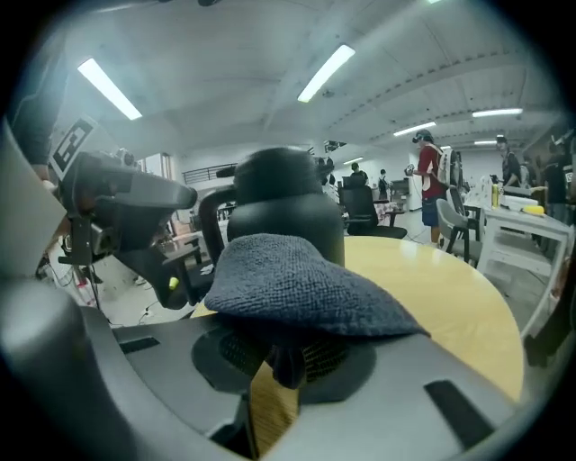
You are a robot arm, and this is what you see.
Prompt: i need the depth for the spot at (210, 139)
Give it in m. No need to be exact.
Response: 2.8

Prompt: Can you tell how far the spot at (235, 132) is from the camera in m? No need to be exact.
Response: 2.9

Prompt: closest to cam between the spot at (204, 132) and the spot at (390, 204)?
Response: spot at (390, 204)

Prompt: What is the depth value of the spot at (169, 239) in m? No need to be exact.
Response: 4.1

Prompt: So is the spot at (211, 279) further from the camera than 2m, would you say?
Response: No

Prompt: Is the gap between the camera and the spot at (367, 246) smaller than 0.8m?
Response: Yes

Prompt: The spot at (211, 279) is how far from the spot at (169, 239) in m? No need to be exact.
Response: 5.1

